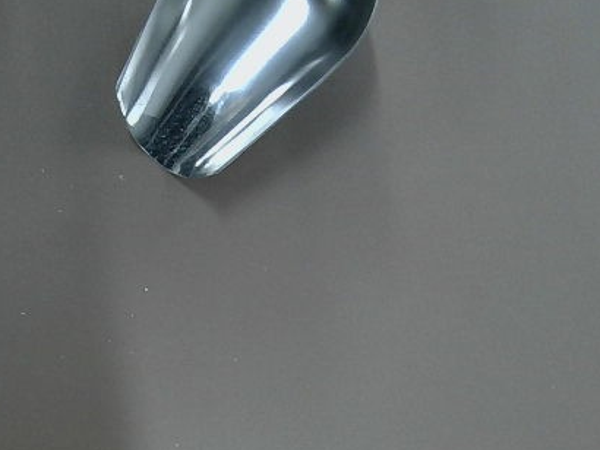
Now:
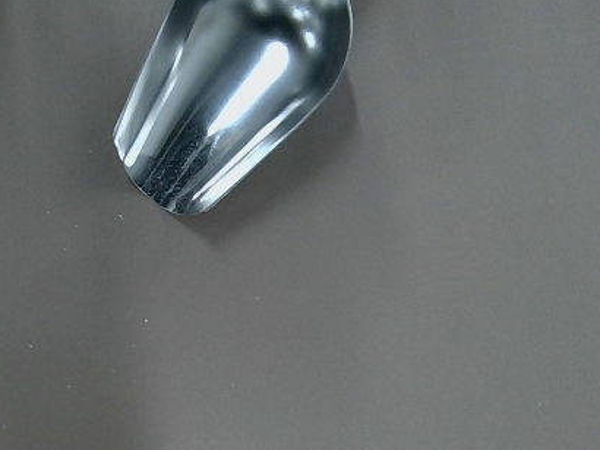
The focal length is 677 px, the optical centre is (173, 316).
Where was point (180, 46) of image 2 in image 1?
out of view
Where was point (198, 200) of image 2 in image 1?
[205, 164]
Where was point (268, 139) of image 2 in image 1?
[283, 99]
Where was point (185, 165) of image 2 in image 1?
[191, 124]
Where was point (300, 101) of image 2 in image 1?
[320, 59]
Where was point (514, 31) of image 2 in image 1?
out of view
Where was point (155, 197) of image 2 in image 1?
[159, 158]
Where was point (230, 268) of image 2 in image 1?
[237, 236]
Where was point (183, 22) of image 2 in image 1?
out of view
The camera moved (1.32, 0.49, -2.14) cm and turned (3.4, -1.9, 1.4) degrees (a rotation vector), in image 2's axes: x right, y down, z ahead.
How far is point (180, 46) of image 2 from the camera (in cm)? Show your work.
Match in image 1: out of view, so can't triangulate
Depth by eye ≈ 37.0 cm
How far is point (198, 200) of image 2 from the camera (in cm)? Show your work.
Match in image 1: (205, 164)
Lens distortion: small
Without the rotation = (205, 164) rotated by (-3.4, 1.9, -1.4) degrees = (224, 204)
Disparity in x = 224 - 198 = 26 px
Pixels from centre = 224 - 173 = 51 px
Depth = (focal length * move right - pixels from centre * move ahead) / disparity = (677 * 1.32 - 51 * (-2.14)) / 26 = (893.64 - (-109.14)) / 26 = 1002.78 / 26 = 38.6 cm
